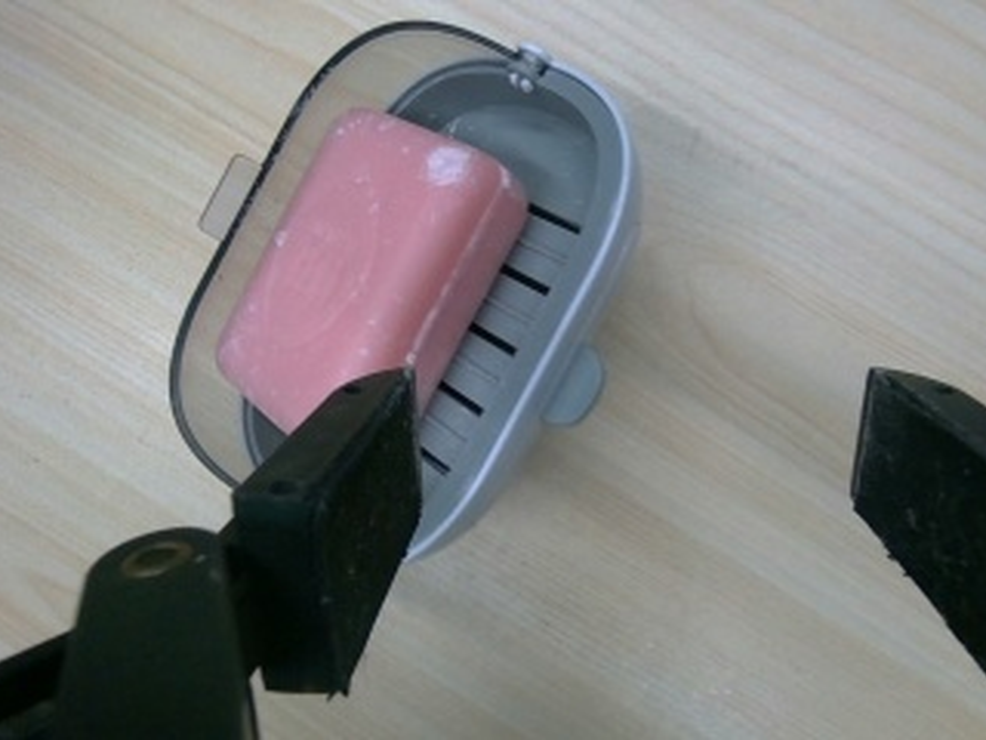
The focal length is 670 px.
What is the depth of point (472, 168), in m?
0.146
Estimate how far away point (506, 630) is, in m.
0.209
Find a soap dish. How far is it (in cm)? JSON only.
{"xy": [488, 94], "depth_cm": 16.7}
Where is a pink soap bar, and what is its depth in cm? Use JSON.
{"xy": [408, 208], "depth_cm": 14.7}
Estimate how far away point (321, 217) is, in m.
0.154
